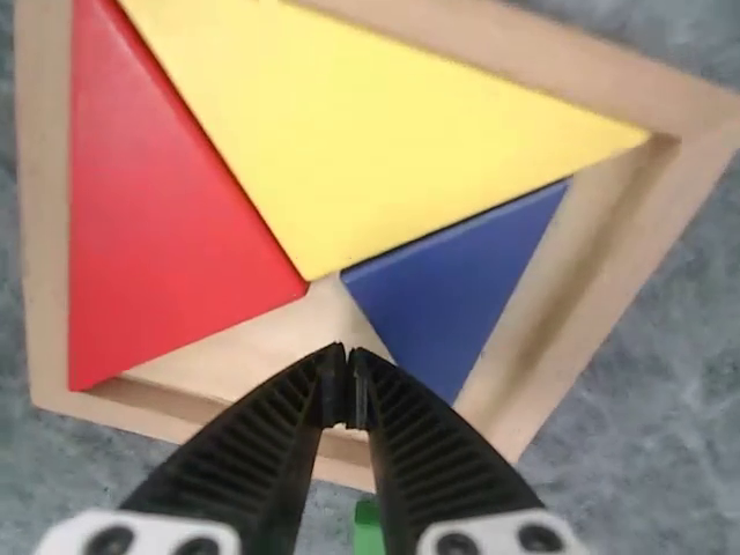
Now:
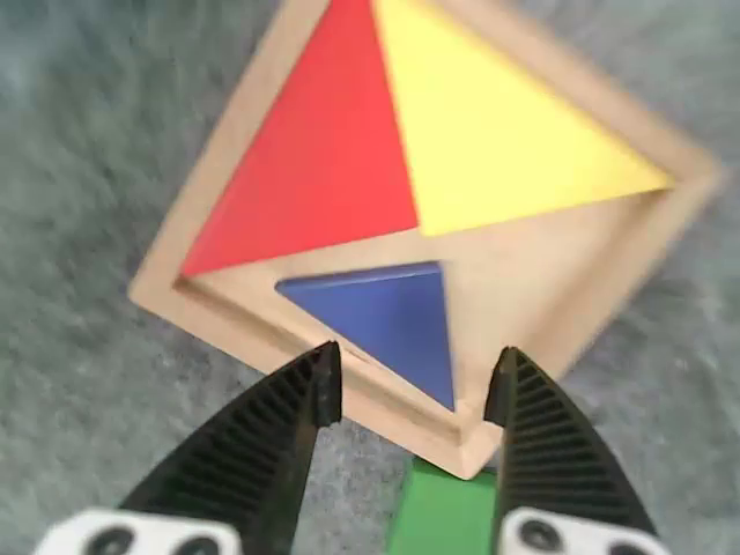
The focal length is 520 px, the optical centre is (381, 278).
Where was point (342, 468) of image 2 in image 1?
hidden
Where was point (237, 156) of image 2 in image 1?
[69, 259]
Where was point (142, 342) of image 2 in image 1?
[44, 433]
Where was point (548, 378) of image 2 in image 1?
on the gripper
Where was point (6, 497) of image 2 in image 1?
out of view
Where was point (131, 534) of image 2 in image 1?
on the gripper
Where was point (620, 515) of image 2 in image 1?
on the gripper
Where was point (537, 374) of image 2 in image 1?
on the gripper
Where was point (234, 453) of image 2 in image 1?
on the gripper
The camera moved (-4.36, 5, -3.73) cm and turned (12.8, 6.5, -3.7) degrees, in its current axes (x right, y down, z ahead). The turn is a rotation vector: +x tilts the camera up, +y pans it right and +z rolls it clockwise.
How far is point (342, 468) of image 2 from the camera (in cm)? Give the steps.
In image 1: hidden, so can't triangulate
Estimated depth ≈ 18.3 cm
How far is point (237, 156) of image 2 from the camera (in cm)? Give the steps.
In image 1: (69, 259)
Lens distortion: small
With the camera's turn undone = (69, 259) rotated by (-12.8, -6.5, 3.7) degrees = (-24, 355)
Shift in x = -24 − 237 = -261 px
Pixels from centre = -24 − 381 = -405 px
Depth = (focal length × move right − pixels from centre × move ahead) / shift = (520 × (-4.36) − (-405) × (-3.73)) / (-261) = (-2267.2 − 1510.65) / (-261) = -3777.85 / (-261) = 14.5 cm
